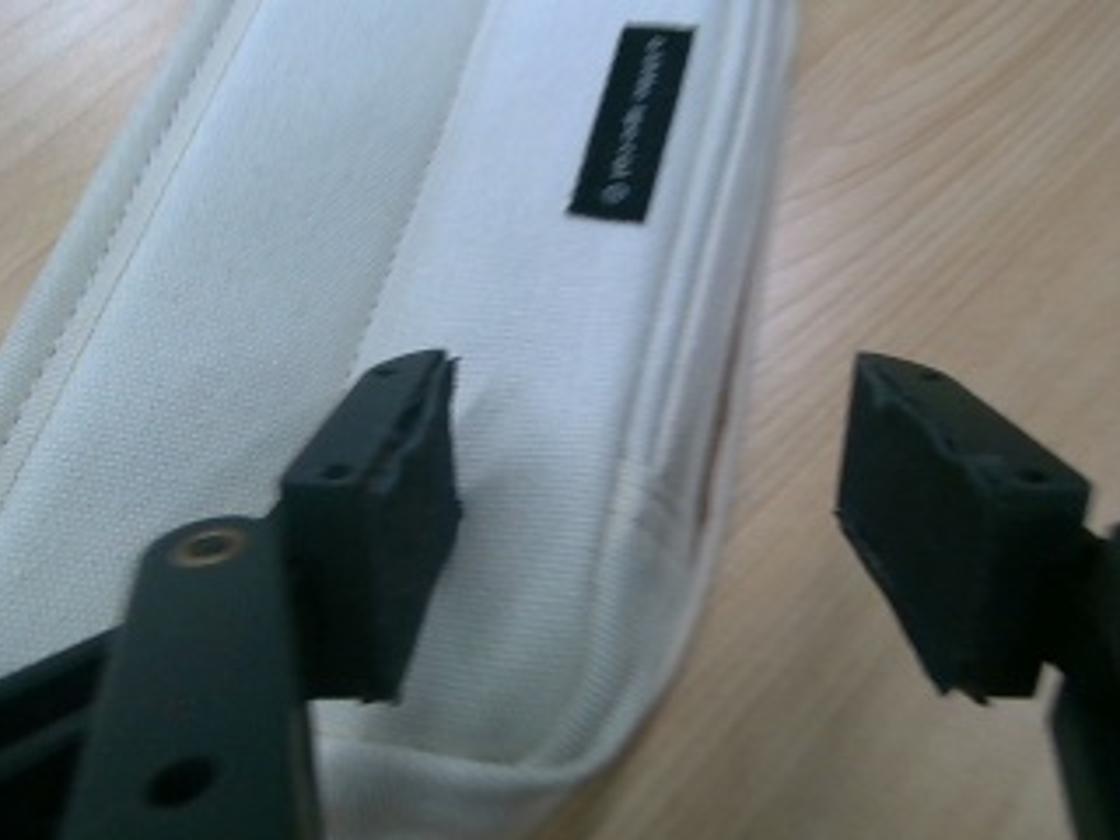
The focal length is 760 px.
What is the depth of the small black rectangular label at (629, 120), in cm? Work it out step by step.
True span ≈ 1.6 cm
Edge pixels: (601, 112), (668, 132)
Span in pixels = √((668 - 601)² + (132 - 112)²) = 70 px
Depth = focal length · true span / span in pixels = 760 · 1.6 / 70 = 17.4 cm
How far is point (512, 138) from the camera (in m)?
0.176
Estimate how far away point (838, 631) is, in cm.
14.1
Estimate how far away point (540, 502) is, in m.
0.145
